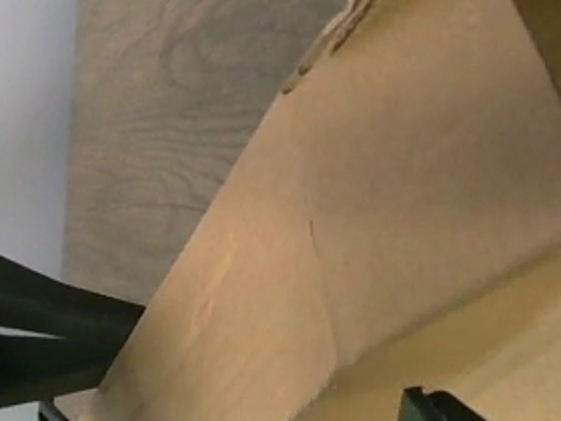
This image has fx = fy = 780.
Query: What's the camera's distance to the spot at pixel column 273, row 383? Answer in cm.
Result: about 12.3 cm
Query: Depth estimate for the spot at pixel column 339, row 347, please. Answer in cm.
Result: about 10.9 cm
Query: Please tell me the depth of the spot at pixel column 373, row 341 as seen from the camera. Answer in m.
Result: about 0.105 m
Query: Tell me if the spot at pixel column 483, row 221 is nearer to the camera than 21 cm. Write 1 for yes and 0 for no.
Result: 1
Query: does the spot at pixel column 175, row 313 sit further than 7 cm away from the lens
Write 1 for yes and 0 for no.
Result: 1
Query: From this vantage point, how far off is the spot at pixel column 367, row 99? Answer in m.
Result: about 0.115 m
